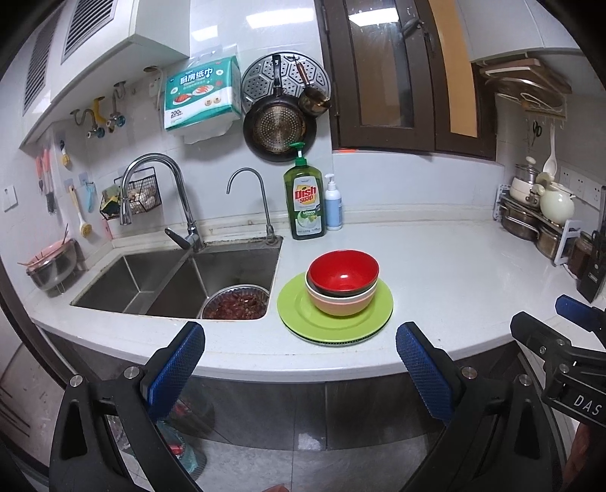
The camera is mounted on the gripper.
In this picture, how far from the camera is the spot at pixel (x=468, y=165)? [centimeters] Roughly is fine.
It's 65 centimeters away.
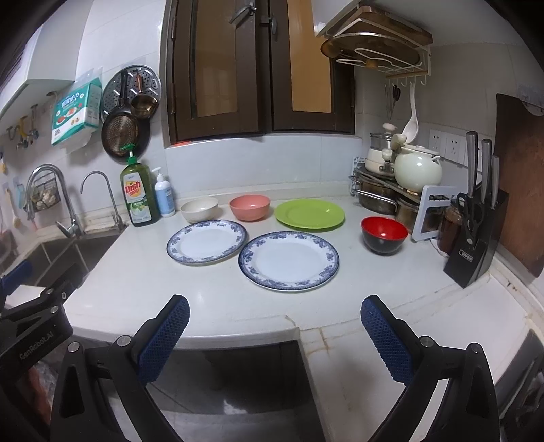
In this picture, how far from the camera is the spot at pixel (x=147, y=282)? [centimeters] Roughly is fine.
It's 39 centimeters away.
